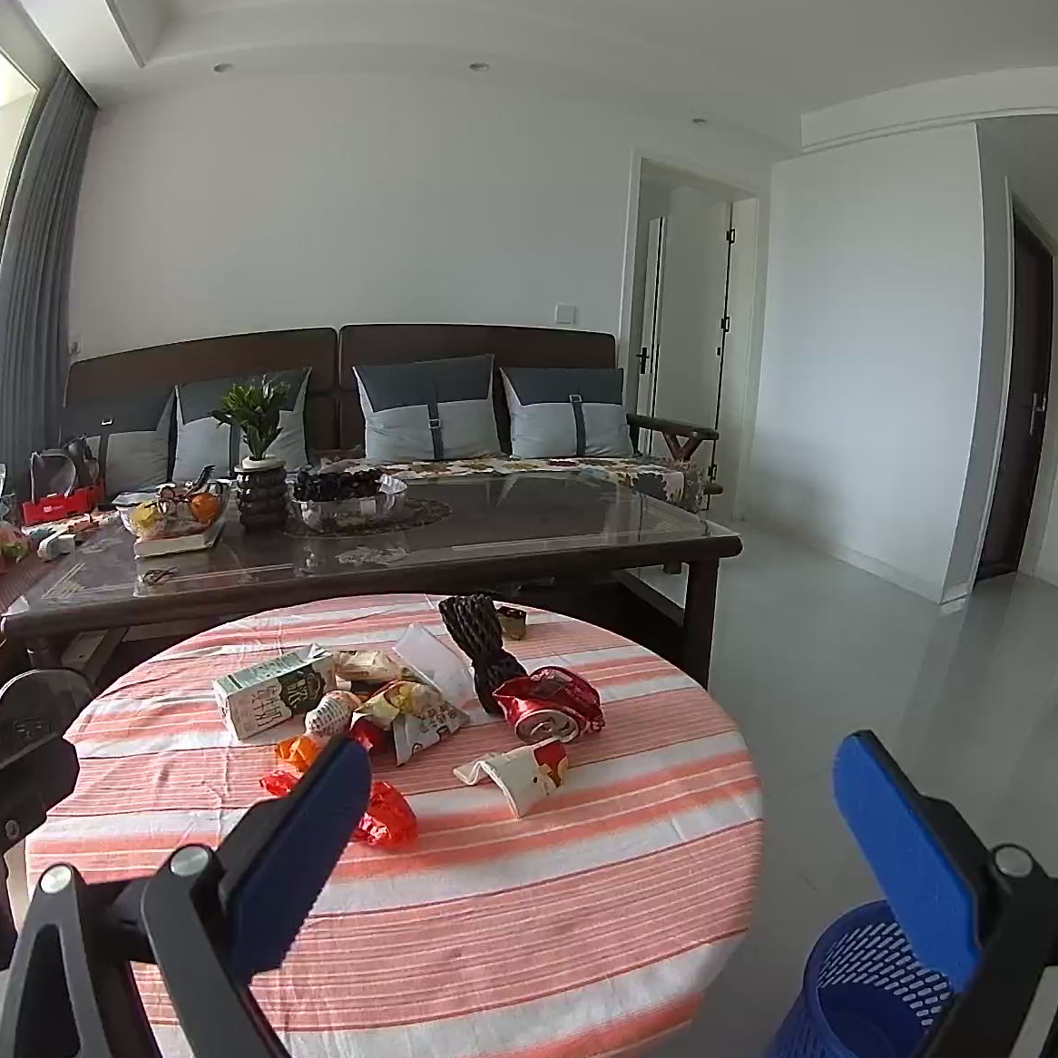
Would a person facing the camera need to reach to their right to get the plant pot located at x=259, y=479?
Yes.

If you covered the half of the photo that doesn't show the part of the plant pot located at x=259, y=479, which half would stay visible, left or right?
Left.

